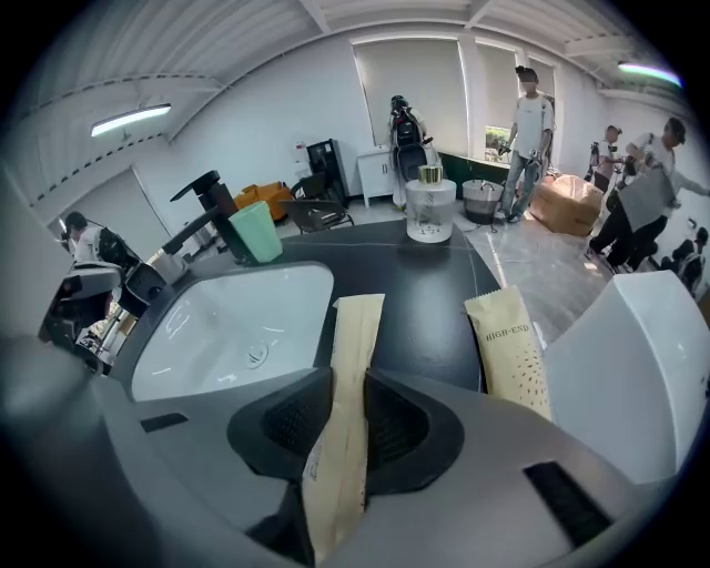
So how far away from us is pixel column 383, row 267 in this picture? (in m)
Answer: About 0.207 m
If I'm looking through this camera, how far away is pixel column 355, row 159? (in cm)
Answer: About 228.4 cm
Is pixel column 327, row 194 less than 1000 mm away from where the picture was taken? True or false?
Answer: False
